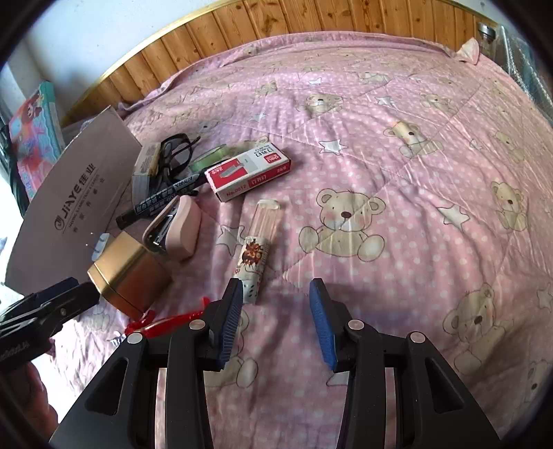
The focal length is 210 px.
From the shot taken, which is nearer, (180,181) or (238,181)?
(238,181)

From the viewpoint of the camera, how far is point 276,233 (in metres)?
0.164

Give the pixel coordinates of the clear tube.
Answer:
(258, 252)

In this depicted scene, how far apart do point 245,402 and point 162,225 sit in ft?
0.539

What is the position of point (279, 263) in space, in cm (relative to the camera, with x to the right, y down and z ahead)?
(0.4, 2.5, 15.1)

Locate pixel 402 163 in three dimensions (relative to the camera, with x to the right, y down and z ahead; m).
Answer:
(0.115, -0.059, 0.159)

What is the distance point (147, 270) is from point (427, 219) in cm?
21.8

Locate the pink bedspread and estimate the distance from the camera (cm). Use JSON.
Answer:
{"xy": [415, 155], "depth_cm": 15.8}

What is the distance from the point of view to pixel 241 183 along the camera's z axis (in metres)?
0.182

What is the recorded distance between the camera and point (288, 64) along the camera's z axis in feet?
1.209

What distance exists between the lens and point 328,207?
0.530ft

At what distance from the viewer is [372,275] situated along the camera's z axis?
0.411ft

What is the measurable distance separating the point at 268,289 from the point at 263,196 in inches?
3.29

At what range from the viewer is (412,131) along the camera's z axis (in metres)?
0.173

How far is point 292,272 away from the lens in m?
0.145

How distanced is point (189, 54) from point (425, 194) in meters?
0.716

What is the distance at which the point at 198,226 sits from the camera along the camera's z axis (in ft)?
0.610

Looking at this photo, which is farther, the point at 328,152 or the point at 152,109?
the point at 152,109

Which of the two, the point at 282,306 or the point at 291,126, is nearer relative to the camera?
the point at 282,306
